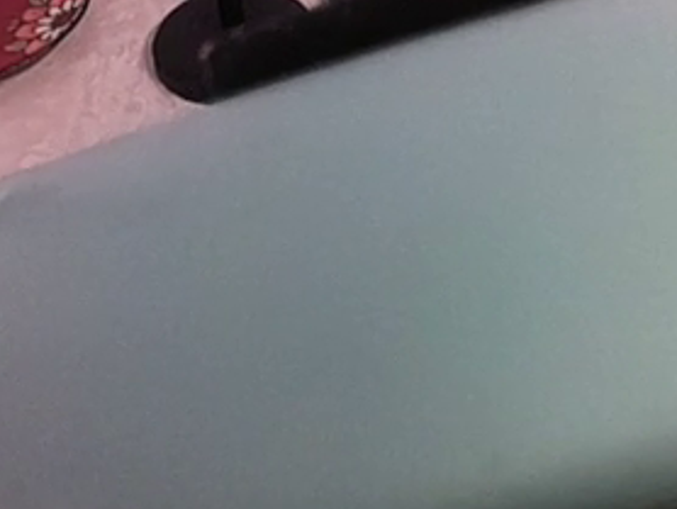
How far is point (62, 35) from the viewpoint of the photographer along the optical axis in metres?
0.574

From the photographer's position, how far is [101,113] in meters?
0.537

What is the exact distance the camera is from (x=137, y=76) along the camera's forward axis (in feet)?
1.833

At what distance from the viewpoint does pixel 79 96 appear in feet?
1.801

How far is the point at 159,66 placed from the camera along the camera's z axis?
0.554 m

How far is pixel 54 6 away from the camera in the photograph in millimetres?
599
